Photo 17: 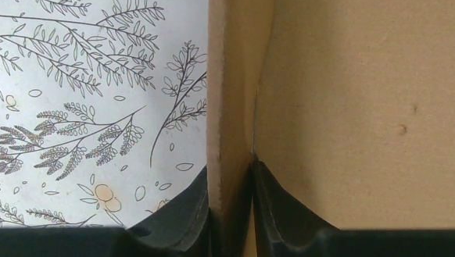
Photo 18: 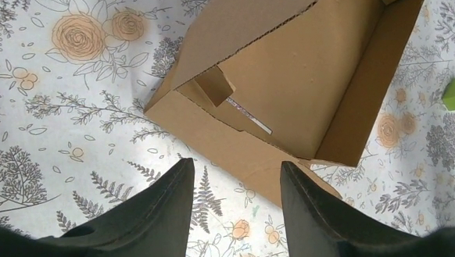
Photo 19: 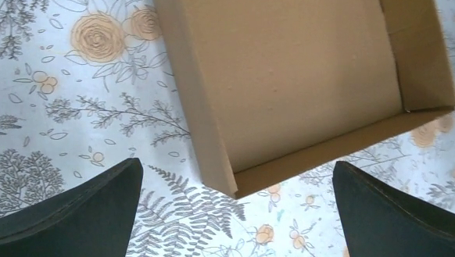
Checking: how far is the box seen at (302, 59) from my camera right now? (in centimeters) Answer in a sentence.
It's roughly 33.3 cm from the lens.

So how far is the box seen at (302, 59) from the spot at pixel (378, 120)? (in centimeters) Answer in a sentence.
I'd say 11.7 cm.

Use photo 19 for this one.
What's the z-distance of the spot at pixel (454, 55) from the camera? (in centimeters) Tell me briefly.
About 41.9 cm from the camera.

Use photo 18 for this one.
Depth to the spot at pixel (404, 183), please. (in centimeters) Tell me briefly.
Close to 42.5 cm.

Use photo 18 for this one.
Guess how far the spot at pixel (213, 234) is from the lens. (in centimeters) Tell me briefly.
Around 30.7 cm.

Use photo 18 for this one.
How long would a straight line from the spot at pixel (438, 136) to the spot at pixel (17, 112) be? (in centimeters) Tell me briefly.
Somewhere around 50.5 cm.

